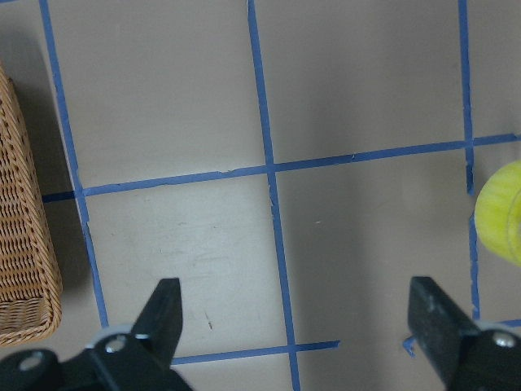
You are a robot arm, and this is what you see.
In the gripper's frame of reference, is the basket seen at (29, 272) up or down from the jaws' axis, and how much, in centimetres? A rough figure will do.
12 down

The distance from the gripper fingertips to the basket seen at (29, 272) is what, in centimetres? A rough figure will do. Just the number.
44

